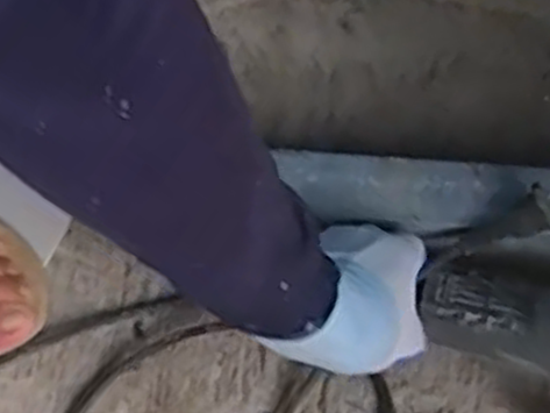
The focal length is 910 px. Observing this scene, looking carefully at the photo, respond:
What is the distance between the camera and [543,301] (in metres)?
0.57

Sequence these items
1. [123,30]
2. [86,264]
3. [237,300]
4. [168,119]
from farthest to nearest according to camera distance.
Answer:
[86,264], [237,300], [168,119], [123,30]

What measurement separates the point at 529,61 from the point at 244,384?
1.089 feet

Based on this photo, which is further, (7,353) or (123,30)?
(7,353)

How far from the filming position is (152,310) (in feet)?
2.14

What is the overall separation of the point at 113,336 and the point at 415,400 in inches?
8.46

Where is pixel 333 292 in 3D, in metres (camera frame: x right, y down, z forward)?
(0.029, 0.042, 0.448)

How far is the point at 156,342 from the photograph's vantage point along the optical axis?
2.116 ft

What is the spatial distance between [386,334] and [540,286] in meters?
0.14

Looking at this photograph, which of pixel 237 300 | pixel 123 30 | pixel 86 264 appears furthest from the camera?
pixel 86 264

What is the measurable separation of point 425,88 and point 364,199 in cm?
15.5

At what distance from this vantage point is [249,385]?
62.7 cm

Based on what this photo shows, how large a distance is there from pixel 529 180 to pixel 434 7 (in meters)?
0.21

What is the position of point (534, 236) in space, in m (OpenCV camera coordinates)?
(0.170, 0.020, 0.591)

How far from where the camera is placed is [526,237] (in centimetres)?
58.4

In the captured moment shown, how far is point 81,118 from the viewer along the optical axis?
280 millimetres

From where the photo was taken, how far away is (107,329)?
0.65 m

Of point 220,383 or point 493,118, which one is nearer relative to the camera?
point 220,383

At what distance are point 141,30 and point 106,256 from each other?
16.62 inches

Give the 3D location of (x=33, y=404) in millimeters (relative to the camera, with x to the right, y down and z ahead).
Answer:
(-165, 135, 641)

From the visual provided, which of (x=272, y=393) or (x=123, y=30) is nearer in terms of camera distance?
(x=123, y=30)

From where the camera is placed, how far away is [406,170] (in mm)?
620

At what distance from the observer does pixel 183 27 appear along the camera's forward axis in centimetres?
28.9
